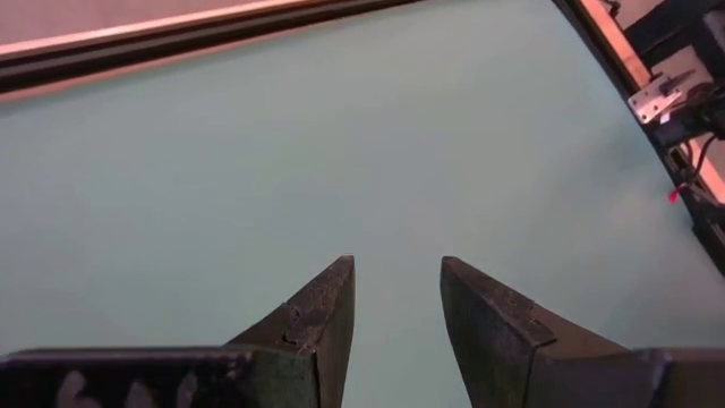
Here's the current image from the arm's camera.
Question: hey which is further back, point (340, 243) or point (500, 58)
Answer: point (500, 58)

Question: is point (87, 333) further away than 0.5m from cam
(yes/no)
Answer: No

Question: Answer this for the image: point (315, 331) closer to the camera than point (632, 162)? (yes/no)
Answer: Yes

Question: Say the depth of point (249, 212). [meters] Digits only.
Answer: 0.336

